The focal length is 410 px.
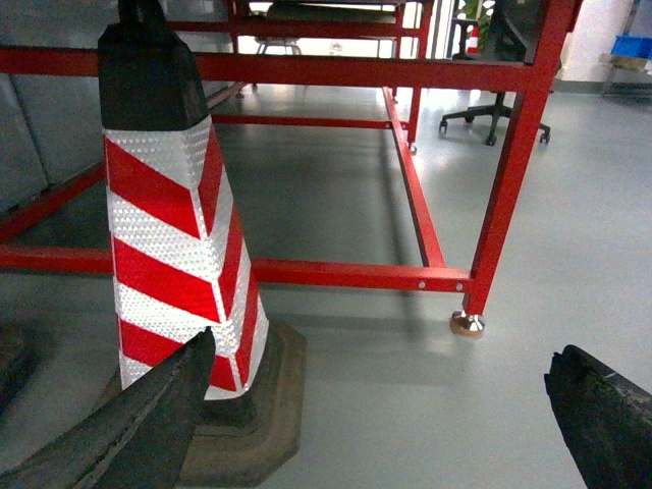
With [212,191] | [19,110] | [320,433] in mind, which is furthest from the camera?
[19,110]

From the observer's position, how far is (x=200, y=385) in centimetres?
9.3

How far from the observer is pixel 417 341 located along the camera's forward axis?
2.967ft

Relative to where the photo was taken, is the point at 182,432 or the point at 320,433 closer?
the point at 182,432

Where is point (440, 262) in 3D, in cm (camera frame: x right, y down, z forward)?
(24.0, 2.2, 91.3)

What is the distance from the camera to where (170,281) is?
0.550m

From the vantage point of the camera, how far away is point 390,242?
125.9 cm

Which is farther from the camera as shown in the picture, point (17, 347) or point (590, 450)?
point (17, 347)

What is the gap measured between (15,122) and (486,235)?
1334mm

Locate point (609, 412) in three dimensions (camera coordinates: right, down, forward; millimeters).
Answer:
(55, 32, 80)

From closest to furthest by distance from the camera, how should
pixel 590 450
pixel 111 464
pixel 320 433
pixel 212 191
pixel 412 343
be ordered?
pixel 111 464, pixel 590 450, pixel 212 191, pixel 320 433, pixel 412 343

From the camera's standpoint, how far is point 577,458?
3.78 inches

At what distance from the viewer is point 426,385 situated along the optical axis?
0.803 metres

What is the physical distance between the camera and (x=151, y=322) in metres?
0.577

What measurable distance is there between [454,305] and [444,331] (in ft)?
0.362

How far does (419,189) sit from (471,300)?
0.472 meters

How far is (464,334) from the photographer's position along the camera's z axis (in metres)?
0.924

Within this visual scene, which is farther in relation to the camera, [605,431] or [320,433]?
[320,433]

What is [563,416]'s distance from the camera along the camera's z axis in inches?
3.84

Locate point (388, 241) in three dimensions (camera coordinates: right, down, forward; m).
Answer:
(0.171, -0.033, 1.265)

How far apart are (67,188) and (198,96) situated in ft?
3.128

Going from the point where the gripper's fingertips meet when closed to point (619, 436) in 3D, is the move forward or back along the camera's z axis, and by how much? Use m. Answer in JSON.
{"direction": "back", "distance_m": 0.023}

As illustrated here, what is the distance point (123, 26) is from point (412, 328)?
77.0cm

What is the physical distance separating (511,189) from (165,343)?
2.087ft

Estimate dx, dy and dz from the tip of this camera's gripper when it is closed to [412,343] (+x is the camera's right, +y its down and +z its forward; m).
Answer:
(0.164, 0.178, 0.797)

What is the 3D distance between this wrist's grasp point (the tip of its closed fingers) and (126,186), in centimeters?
48.5

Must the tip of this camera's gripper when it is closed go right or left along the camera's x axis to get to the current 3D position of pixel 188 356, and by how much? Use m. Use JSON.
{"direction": "left", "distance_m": 0.040}
